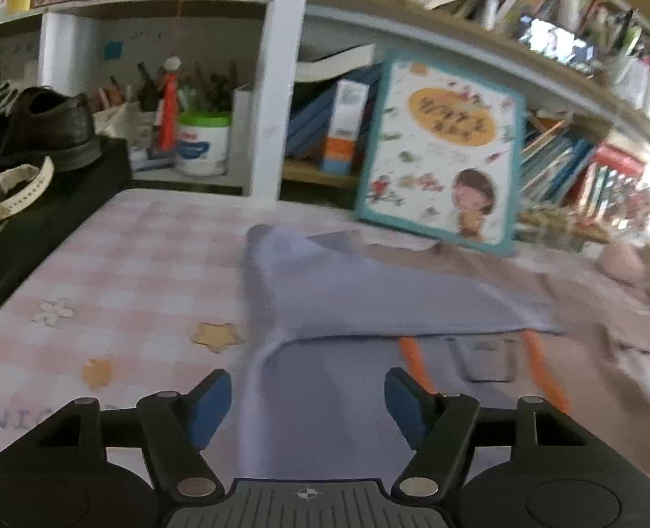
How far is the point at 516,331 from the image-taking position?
310 mm

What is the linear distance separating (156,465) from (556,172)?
819 mm

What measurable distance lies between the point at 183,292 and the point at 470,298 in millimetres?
263

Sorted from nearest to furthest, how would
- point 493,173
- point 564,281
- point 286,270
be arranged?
point 286,270, point 564,281, point 493,173

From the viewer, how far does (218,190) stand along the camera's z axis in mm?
574

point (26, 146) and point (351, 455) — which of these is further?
point (26, 146)

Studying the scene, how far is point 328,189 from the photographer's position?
62.6cm

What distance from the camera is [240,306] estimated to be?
30.3 cm

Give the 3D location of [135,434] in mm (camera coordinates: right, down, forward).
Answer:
(-46, 41, 78)

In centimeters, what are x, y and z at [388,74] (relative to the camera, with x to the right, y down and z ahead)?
(9.8, -29.0, 52.2)

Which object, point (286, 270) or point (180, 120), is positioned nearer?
point (286, 270)

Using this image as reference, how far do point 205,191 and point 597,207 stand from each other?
808 mm

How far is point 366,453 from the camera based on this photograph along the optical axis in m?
0.188

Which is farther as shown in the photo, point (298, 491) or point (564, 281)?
point (564, 281)

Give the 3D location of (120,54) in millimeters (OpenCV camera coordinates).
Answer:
(-440, -469, 651)

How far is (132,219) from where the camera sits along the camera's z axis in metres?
0.414

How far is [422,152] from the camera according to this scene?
0.520m

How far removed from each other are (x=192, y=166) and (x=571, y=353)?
1.873 ft

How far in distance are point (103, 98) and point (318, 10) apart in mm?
429

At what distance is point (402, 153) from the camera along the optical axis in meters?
0.518

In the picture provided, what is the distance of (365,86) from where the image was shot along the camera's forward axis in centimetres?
50.7

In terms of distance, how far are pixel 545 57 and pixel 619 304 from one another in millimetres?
417

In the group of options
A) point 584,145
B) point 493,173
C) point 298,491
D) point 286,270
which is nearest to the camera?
point 298,491
